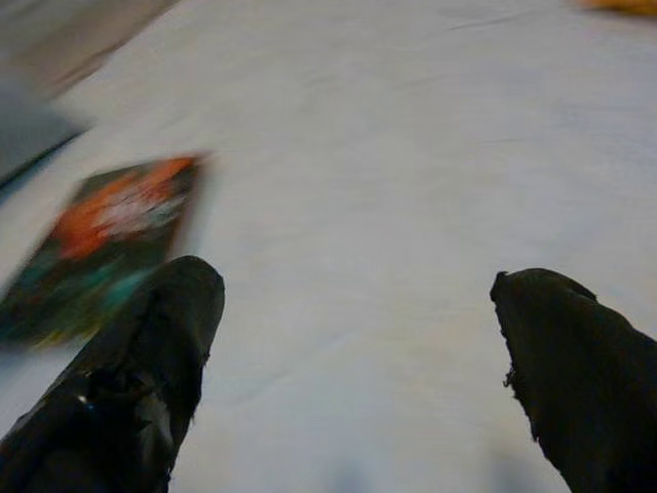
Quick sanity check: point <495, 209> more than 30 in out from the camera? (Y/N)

N

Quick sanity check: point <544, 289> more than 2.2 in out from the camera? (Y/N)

Y

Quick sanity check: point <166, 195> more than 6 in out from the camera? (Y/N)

Y

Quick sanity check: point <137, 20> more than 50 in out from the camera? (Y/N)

N

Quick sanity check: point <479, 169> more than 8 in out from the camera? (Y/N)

Y

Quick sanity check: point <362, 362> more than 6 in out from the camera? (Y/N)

Y

